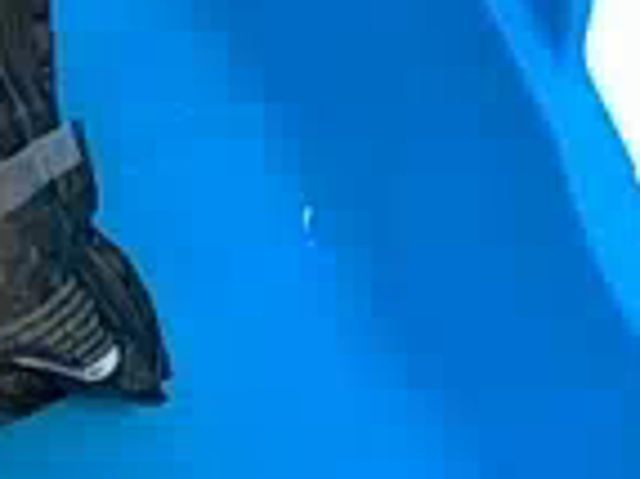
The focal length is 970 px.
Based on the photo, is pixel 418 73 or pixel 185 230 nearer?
pixel 418 73

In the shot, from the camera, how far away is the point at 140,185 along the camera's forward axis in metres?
0.212

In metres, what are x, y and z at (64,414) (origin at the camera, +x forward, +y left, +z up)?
(0.198, 0.054, -0.037)

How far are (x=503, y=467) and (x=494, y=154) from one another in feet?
0.253

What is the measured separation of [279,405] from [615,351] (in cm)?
7.1

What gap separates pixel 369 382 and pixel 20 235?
3.84 inches

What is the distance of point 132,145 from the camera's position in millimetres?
213

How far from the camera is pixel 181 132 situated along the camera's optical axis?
218 mm

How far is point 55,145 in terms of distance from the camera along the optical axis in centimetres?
16.9

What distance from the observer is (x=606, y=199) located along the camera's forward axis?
181 mm

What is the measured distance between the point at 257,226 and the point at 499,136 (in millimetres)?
61

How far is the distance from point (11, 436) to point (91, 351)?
1.38 inches

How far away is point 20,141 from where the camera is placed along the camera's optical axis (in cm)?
16.4

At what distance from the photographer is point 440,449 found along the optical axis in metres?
0.232

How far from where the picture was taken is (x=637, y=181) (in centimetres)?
18.4

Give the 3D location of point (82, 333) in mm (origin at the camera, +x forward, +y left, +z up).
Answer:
(172, 43, -17)

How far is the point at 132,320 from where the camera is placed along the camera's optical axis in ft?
0.614

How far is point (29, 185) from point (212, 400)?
7.2 centimetres

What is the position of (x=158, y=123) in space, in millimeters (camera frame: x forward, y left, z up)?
(216, 36, 26)
